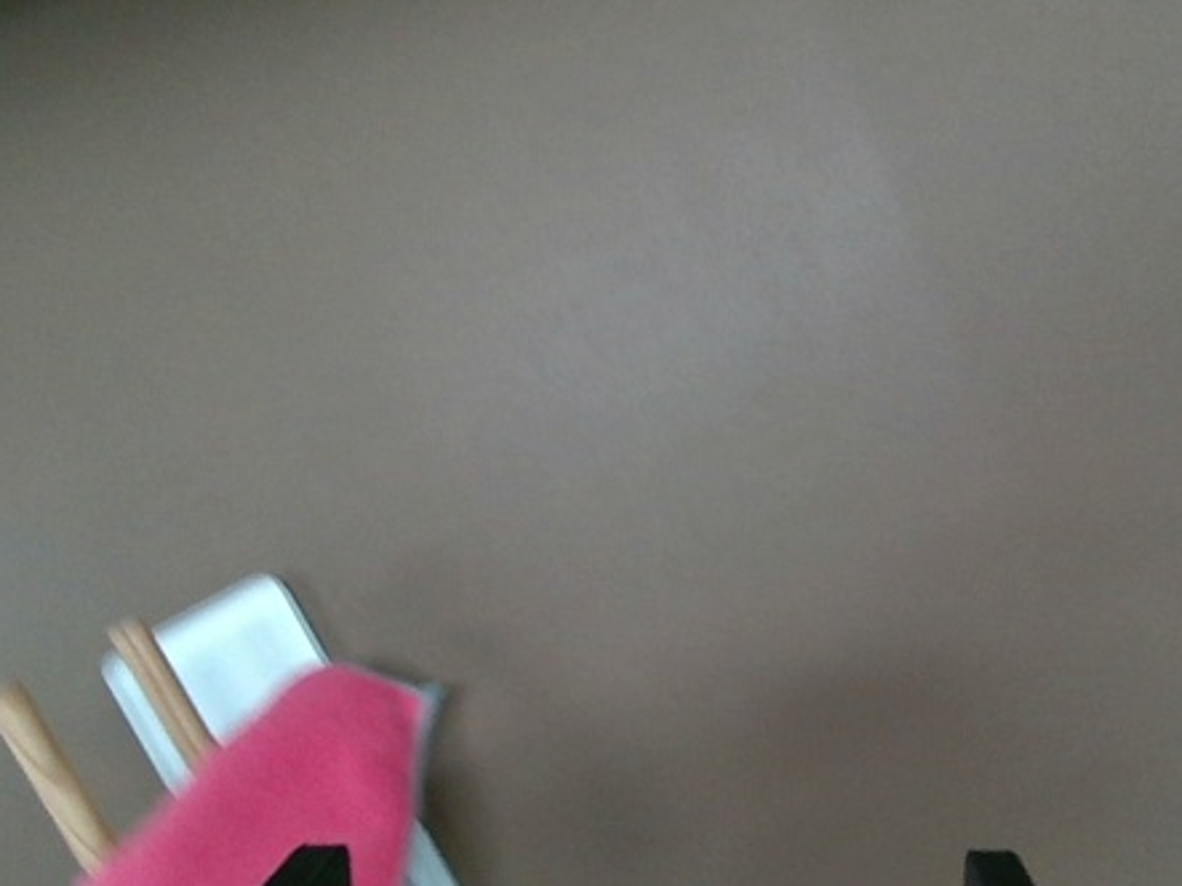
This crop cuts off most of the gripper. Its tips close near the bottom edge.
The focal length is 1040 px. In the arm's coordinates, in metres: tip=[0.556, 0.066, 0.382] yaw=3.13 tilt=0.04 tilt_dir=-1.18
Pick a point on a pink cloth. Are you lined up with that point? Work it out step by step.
Pink cloth: at (326, 769)
Spot straight below the gripper: (721, 551)
Error right in the picture: about -0.162 m
Error up in the picture: about -0.072 m
Picture right, in the arm's axes = (cos(yaw), sin(yaw)) = (cos(3.13), sin(3.13)) = (-1.000, 0.012)
Picture up, in the arm's axes = (-sin(yaw), cos(yaw)) = (-0.012, -1.000)
Move = error right * picture right + error up * picture up = -0.162 * (-1.000, 0.012) + (-0.072) * (-0.012, -1.000) = (0.163, 0.070) m
Target = tip + move = (0.556, 0.066) + (0.163, 0.070) = (0.719, 0.136) m
Length of the move = sqrt(0.163^2 + 0.070^2) = 0.177 m
Lined up (within 0.02 m)? 0.177 >= 0.02, so no
